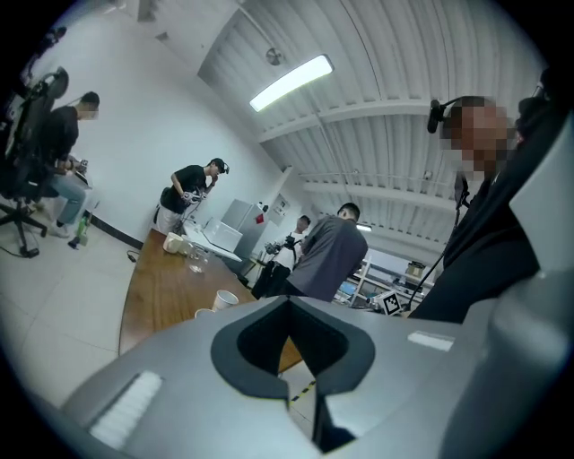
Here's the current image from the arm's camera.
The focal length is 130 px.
How far from the camera would you say the spot at pixel [231, 204] is?
(A) 1.04 m (B) 2.22 m
Answer: B
I'm wondering how far the spot at pixel [382, 202] is from the spot at pixel [231, 204].
(A) 1.56 m (B) 2.95 m (C) 10.59 m (D) 5.59 m
Answer: B
What is the direct line distance between the spot at pixel [374, 266] and the spot at pixel [273, 122]?
(A) 7.80 m (B) 3.93 m
Answer: B
For this image, determine the depth of the spot at pixel [257, 113].
(A) 1.96 m (B) 4.11 m
Answer: A
